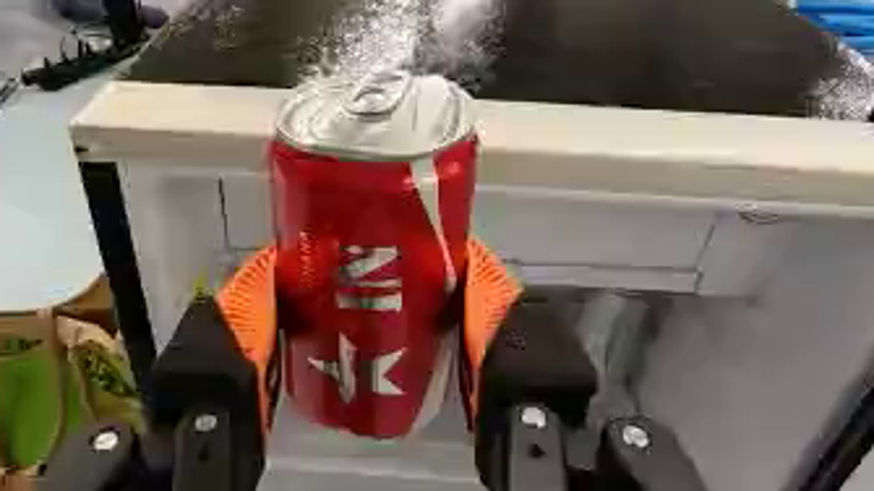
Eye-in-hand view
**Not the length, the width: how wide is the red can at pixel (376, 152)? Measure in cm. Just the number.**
5.4

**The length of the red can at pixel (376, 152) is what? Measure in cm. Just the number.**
11.3

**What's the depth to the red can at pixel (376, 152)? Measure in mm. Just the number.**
161

